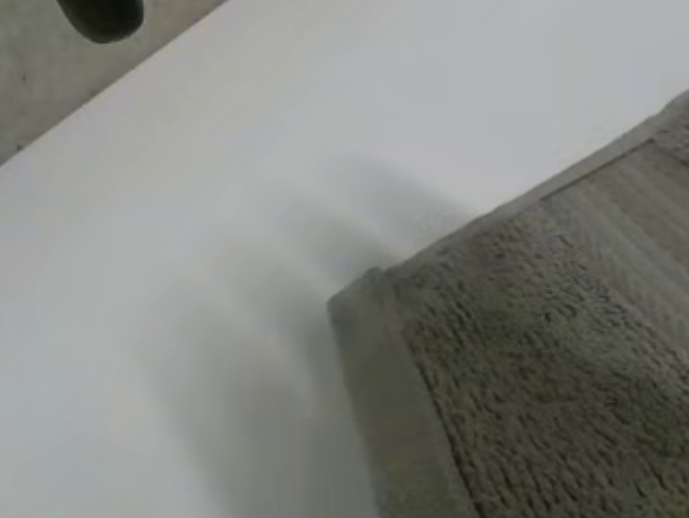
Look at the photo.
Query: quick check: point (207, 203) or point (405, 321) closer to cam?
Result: Point (405, 321) is the nearer one.
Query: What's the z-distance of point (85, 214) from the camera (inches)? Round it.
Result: Approximately 16 in.
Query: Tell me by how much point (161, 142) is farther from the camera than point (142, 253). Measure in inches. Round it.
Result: Point (161, 142) sits 3 in further back.
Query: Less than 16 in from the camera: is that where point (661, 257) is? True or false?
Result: true
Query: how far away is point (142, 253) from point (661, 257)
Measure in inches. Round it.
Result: Just about 8 in.
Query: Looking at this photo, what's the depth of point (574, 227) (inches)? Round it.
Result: I'd say 9 in.
